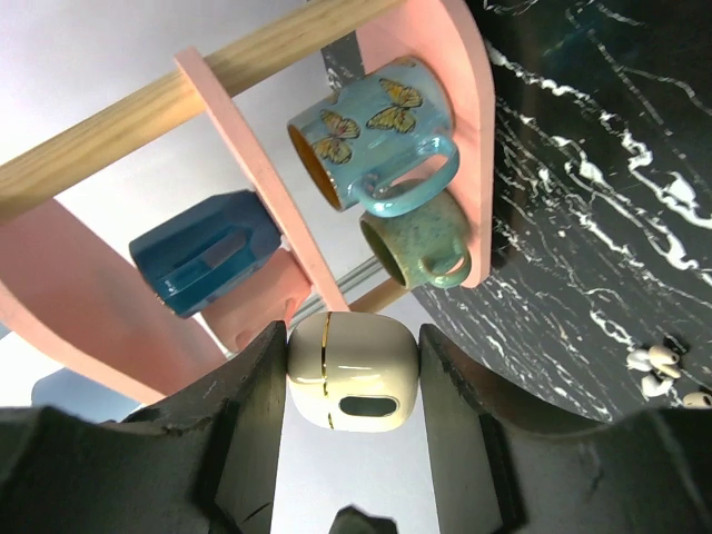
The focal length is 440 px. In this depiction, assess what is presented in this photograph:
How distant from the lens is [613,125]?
0.256 m

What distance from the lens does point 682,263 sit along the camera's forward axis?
0.270m

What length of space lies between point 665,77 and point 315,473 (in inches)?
35.86

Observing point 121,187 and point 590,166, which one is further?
point 121,187

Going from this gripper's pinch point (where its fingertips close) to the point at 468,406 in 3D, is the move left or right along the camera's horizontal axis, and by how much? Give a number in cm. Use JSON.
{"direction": "right", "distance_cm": 2.1}

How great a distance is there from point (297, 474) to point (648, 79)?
0.922 metres

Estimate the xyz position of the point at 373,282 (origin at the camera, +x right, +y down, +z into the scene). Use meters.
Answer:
(0.032, 0.026, 1.099)

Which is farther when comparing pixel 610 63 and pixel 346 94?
pixel 346 94

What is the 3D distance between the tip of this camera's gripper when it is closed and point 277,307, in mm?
327

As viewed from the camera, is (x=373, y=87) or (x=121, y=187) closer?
(x=373, y=87)

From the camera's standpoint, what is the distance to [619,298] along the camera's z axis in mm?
347

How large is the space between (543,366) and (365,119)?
41.8cm

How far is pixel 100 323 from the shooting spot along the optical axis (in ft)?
1.058

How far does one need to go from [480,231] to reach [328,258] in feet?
1.992

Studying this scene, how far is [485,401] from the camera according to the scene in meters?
0.078

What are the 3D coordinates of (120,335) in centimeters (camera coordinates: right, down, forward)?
(-18.9, 5.0, 34.1)

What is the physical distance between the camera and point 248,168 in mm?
270

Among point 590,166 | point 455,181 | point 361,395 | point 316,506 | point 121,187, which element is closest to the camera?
point 361,395

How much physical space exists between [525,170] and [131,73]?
46.4 cm

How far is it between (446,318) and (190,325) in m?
0.515

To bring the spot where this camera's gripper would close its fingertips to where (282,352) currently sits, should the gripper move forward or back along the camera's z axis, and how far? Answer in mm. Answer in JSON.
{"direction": "back", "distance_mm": 25}

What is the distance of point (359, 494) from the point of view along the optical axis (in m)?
0.884

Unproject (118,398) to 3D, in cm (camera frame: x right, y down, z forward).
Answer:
(-24.6, 12.9, 43.8)

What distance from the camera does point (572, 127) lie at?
0.286 meters

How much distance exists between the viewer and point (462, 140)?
1.185ft

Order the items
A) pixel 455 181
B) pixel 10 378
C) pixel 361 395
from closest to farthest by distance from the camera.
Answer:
pixel 361 395
pixel 455 181
pixel 10 378

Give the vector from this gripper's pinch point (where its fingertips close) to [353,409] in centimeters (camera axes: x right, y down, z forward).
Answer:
(-0.1, 2.6, -0.6)
